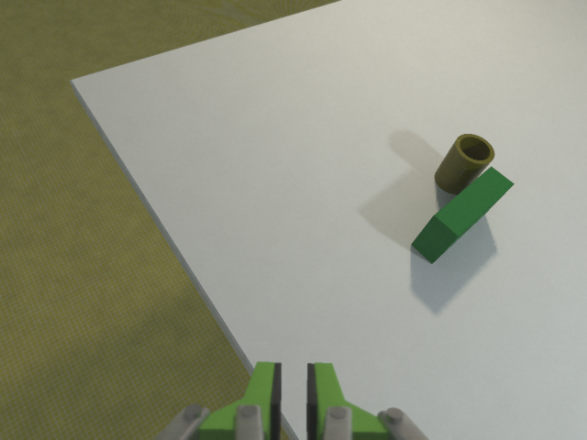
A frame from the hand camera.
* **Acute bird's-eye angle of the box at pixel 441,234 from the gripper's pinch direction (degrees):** 42
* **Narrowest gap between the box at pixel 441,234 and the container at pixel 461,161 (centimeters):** 0.5
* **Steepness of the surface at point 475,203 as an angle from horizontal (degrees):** 0
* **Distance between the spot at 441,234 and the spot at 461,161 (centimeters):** 9.4
